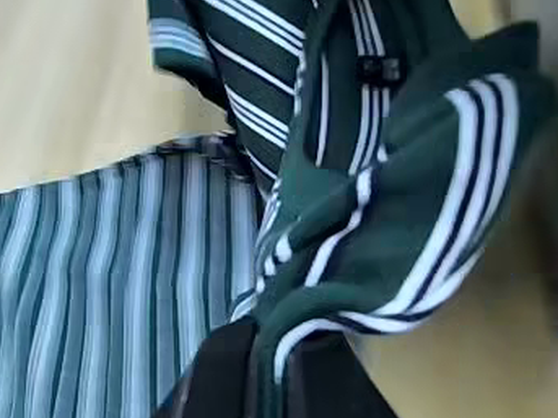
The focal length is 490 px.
[request] Find the depth of the bunched hem at (383, 231). [centimetres]
[reply] 9
[request] Which is more close to camera, pixel (104, 329) or pixel (399, 239)?
[reply] pixel (399, 239)
[request] How far back from the lens is pixel (90, 152)? [centimetres]
[reply] 39
[request] How far from pixel (90, 152) is the bunched hem at (383, 231)? [centimetres]
[reply] 35
[request] What depth does the camera see pixel (155, 262) at? [centimetres]
[reply] 30
[request] How far back is pixel (153, 262) relative to pixel (280, 355), as seen by the camera? [centimetres]
[reply] 23
[request] From where this photo was taken, how far away is pixel (544, 334)? [centimetres]
[reply] 23
